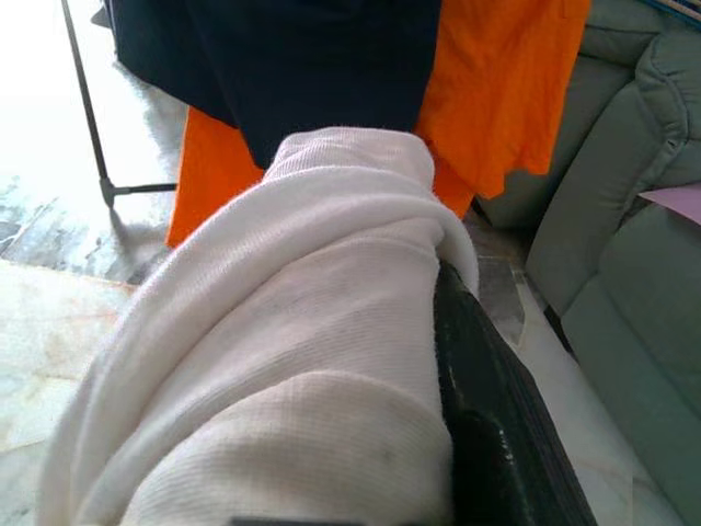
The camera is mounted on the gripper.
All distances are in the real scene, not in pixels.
> Now find how far point (633, 79) is from point (18, 409).
114.7 centimeters
> Depth estimate for point (95, 327), please.
78.2 centimeters
> Which is at a greater distance from the camera, point (254, 67) or point (633, 79)?
point (633, 79)
> Distance of point (163, 456) from the lens?
5.7 centimeters
> Is point (546, 93) at less than 34 centimeters from the camera?
no
> Camera-to-point (18, 409) range?
68.0 centimeters
